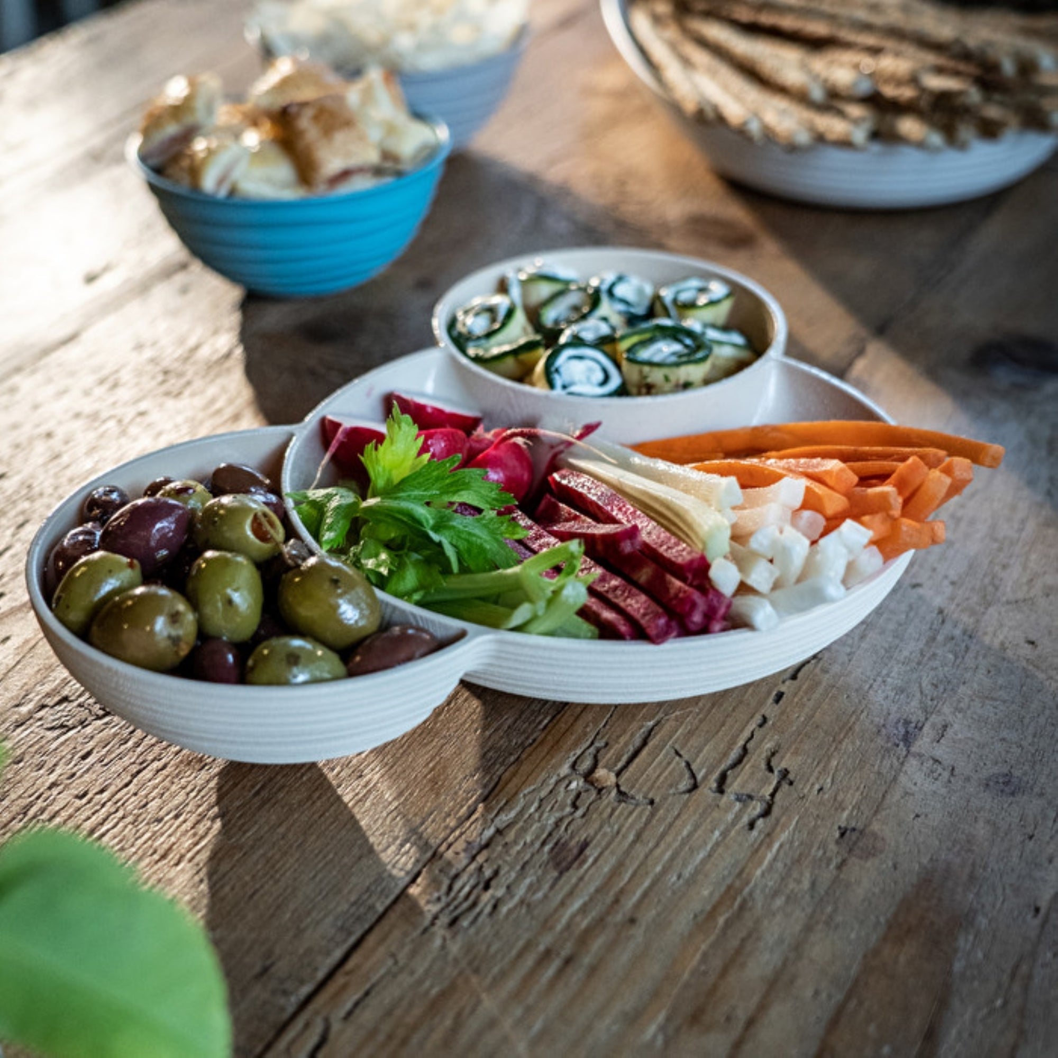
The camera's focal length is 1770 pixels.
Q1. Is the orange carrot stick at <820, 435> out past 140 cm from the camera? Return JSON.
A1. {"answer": false}

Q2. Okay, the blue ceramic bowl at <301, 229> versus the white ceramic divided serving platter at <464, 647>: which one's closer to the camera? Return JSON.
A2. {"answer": "white ceramic divided serving platter"}

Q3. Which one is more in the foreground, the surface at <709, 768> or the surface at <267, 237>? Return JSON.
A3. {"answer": "surface at <709, 768>"}

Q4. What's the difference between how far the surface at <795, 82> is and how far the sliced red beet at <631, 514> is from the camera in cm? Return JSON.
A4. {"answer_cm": 30.4}

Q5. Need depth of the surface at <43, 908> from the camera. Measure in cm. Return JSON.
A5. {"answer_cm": 45.3}

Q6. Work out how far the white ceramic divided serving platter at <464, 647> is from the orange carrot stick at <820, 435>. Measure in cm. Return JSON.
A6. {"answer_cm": 18.2}

